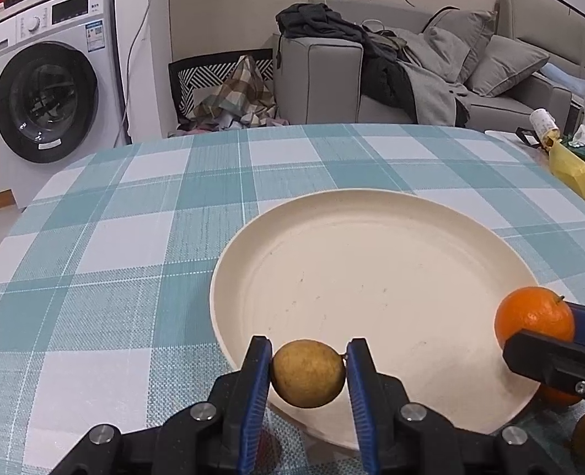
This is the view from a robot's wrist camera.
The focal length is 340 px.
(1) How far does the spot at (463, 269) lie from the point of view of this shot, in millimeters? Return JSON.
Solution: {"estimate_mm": 223}
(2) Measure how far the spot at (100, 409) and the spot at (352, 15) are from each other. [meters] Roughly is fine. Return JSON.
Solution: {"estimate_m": 2.31}
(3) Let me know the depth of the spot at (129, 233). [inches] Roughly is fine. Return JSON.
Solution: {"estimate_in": 11}
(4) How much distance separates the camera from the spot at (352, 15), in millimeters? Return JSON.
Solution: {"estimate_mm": 1813}
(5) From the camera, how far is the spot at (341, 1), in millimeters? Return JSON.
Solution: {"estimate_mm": 1773}
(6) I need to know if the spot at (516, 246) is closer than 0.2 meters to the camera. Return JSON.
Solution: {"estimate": false}
